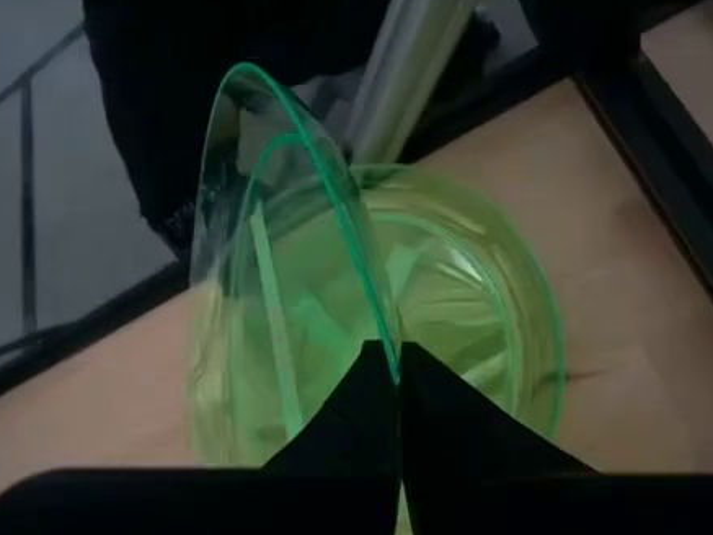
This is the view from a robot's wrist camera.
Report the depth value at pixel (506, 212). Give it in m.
0.213
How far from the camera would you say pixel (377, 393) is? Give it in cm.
7.8
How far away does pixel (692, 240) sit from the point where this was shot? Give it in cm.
16.9
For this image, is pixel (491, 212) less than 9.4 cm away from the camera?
no
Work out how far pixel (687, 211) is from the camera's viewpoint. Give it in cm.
17.2
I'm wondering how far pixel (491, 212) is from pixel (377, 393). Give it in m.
0.148
